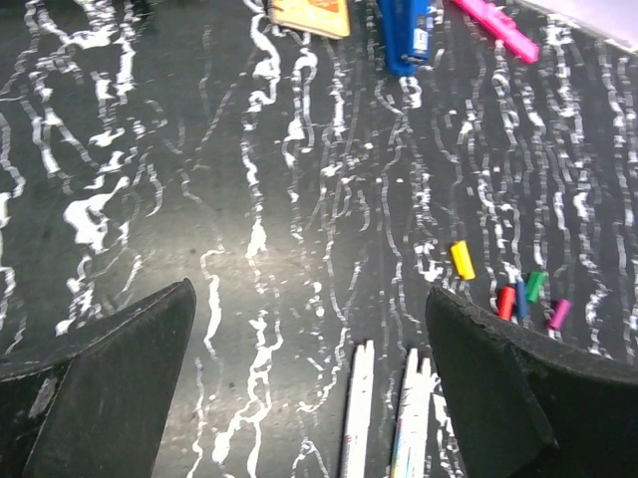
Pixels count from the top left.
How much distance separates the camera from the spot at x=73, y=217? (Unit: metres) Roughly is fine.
Roughly 0.27 m.

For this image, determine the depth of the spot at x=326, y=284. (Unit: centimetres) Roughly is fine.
About 35 cm.

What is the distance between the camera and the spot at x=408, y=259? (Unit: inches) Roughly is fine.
It's about 16 in away.

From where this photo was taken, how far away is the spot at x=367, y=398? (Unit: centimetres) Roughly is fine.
34 cm or so.

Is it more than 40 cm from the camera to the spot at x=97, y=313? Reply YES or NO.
NO.

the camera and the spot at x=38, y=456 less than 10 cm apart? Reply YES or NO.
YES.

